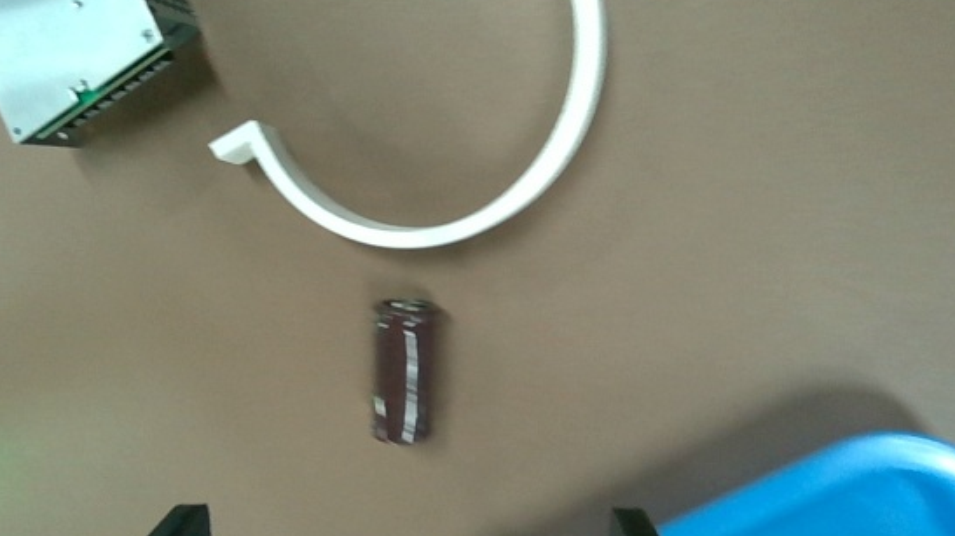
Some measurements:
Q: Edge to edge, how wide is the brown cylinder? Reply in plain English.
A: Probably around 2.8 centimeters.
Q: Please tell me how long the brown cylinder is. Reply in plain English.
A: That's around 6.5 centimeters.
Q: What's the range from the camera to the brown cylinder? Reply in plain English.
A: The brown cylinder sits about 30.1 centimeters away.
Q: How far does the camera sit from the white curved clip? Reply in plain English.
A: That's 27.4 centimeters.
